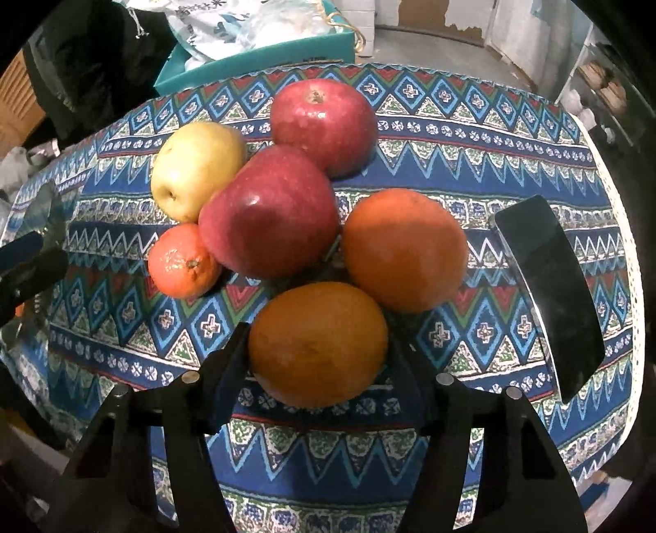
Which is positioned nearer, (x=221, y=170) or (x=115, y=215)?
(x=221, y=170)

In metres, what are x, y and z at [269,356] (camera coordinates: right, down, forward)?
(-0.018, 0.034, 0.089)

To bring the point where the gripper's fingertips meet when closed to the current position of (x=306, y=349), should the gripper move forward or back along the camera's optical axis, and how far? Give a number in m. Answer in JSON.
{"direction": "back", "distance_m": 0.044}

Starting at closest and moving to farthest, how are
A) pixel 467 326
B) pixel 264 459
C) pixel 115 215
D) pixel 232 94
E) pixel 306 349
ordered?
pixel 306 349, pixel 264 459, pixel 467 326, pixel 115 215, pixel 232 94

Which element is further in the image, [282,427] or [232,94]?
[232,94]

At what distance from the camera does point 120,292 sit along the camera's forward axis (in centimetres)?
15.5

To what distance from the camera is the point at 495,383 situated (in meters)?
0.119

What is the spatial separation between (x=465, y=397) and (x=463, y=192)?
0.513 feet

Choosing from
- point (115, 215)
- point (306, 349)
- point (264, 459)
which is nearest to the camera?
point (306, 349)

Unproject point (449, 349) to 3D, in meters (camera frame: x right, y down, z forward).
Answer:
(0.081, 0.052, 0.133)

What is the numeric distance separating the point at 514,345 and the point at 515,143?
0.610 ft

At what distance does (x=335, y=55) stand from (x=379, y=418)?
46.6 centimetres

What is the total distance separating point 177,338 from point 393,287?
140 mm

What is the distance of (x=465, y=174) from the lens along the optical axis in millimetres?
168

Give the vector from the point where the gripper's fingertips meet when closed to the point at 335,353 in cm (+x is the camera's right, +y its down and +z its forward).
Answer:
(0.5, -0.5, -4.4)

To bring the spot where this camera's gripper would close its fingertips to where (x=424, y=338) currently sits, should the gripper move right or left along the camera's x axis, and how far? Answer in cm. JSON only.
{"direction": "right", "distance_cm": 6.3}

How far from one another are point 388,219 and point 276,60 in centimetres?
37.6

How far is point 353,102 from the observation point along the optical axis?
0.128 metres

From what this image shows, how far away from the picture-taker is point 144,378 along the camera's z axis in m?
0.136

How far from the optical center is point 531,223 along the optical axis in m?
0.140

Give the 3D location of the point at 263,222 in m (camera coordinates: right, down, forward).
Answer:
(-0.022, -0.018, 0.103)

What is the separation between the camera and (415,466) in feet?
0.333

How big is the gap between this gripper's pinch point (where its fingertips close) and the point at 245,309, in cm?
5.3

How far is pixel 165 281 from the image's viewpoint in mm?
123

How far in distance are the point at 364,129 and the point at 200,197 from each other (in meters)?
0.105

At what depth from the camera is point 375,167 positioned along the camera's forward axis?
17.7 centimetres

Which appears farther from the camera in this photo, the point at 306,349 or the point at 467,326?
the point at 467,326
